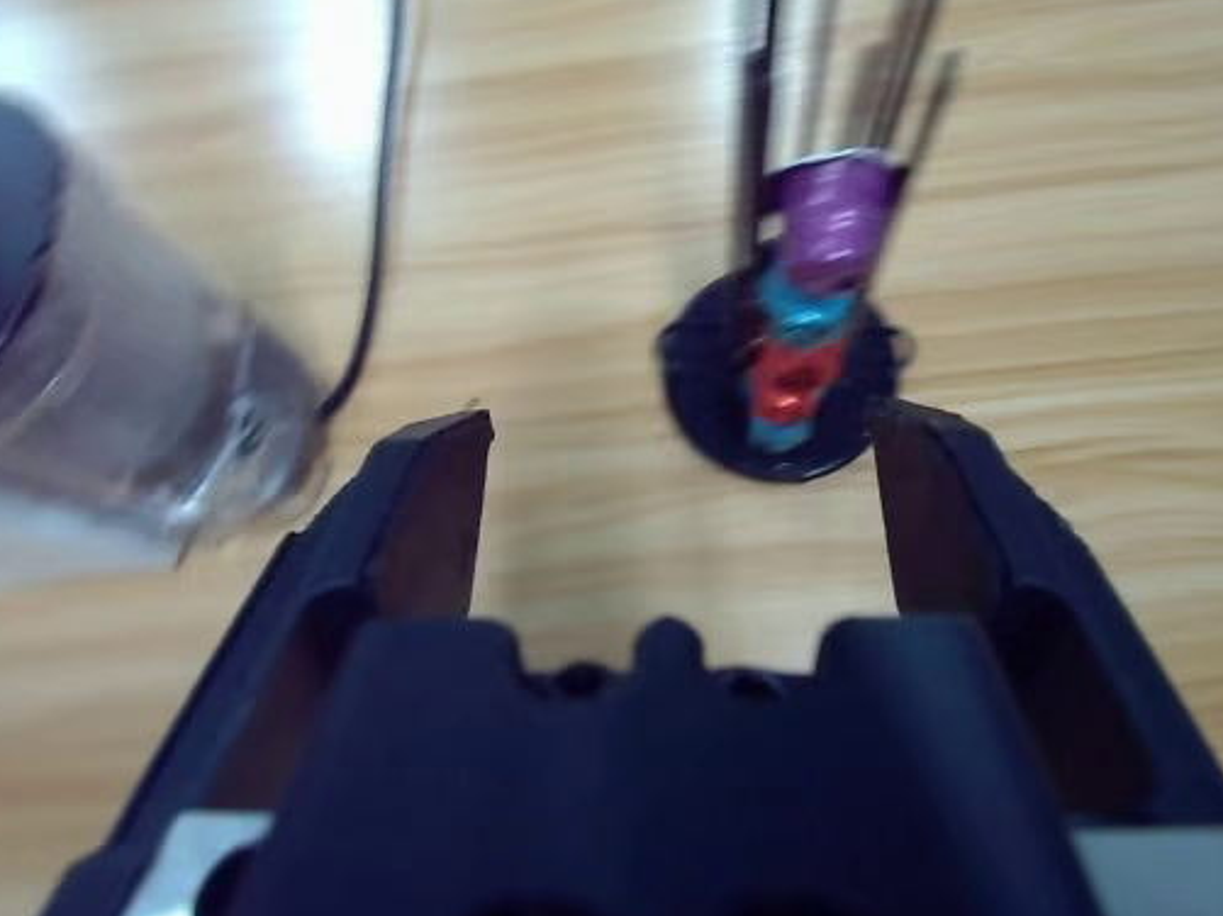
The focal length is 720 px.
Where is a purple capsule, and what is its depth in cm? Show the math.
Location: (836, 198)
Edge pixels: (839, 154), (839, 291)
Size in the image = 291 - 154 = 137 px
Real size: about 3.3 cm
Distance = focal length * real size / size in the image = 720 * 3.3 / 137 = 17.3 cm
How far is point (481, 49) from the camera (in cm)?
41.4
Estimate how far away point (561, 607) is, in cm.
31.8
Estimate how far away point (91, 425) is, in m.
0.221
